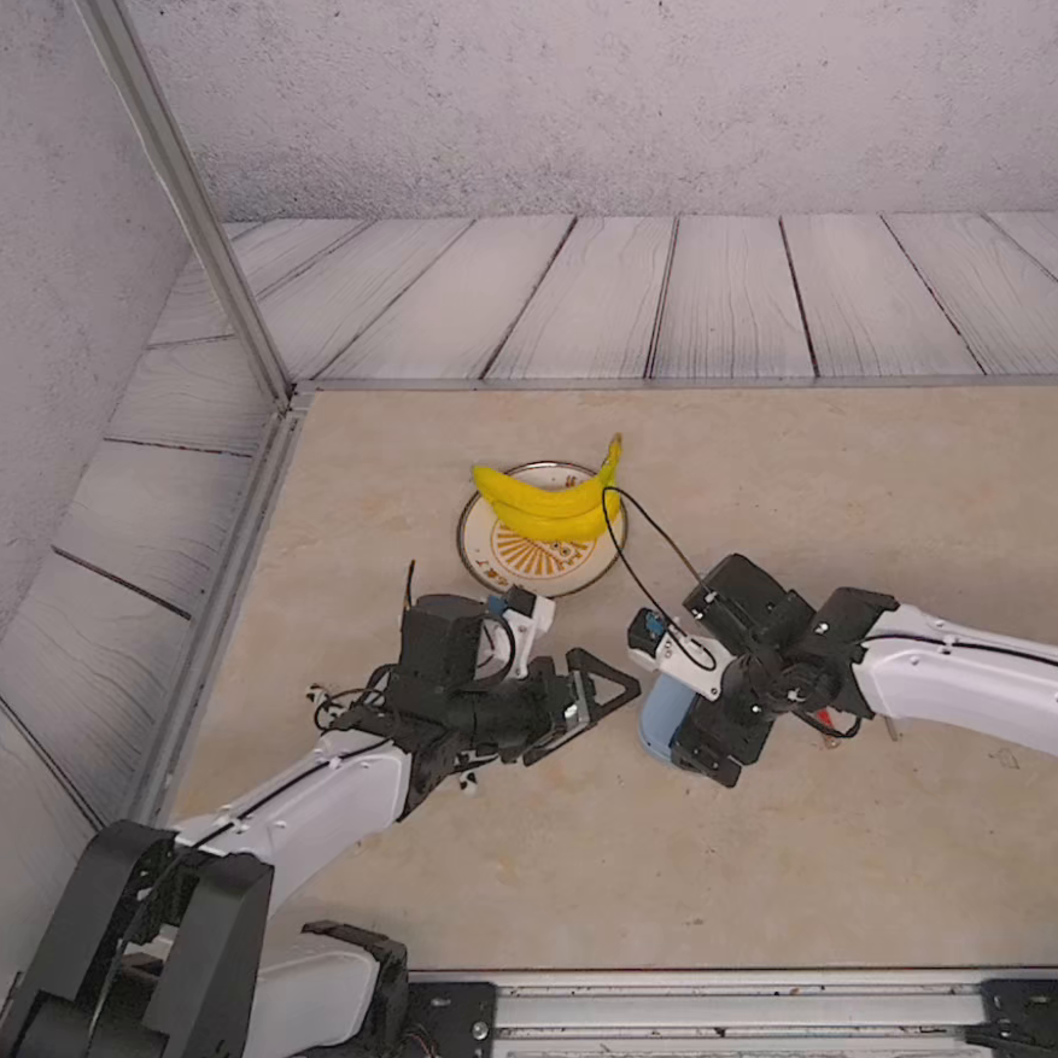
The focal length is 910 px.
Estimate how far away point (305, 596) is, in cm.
103.6
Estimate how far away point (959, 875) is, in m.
0.831
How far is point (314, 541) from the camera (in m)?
1.082
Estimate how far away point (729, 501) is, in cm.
111.1
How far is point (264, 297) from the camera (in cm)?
117.2
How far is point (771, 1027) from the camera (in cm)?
75.9
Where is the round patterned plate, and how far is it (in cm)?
(503, 554), 105.5 cm
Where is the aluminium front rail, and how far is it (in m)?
(667, 1038), 0.756 m
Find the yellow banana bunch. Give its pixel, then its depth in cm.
(574, 513), 104.1 cm
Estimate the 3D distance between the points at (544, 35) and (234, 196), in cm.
41.9
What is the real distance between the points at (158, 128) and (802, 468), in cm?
82.0
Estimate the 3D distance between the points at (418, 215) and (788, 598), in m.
0.673
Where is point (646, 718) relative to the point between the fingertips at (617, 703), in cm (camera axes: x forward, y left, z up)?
-0.5, -2.7, -1.2
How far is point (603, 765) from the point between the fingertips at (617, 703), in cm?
9.0
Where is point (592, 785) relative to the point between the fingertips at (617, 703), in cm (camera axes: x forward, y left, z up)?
3.2, 2.5, -8.8
